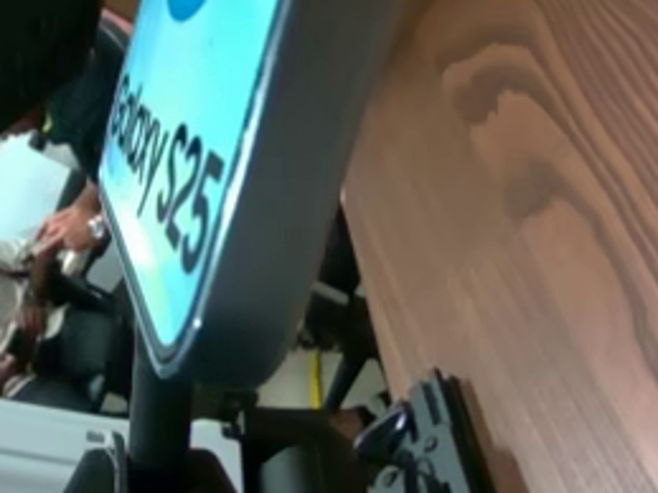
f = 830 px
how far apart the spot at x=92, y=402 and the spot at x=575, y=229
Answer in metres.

The direct distance between the spot at x=92, y=402 and the spot at x=575, y=229 works out to 1.682 metres.

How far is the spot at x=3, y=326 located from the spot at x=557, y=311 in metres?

As the crow flies, the spot at x=3, y=326 to the spot at x=557, y=311 is 2.216 metres.

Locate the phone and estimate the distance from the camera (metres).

x=237, y=62, 0.055 metres

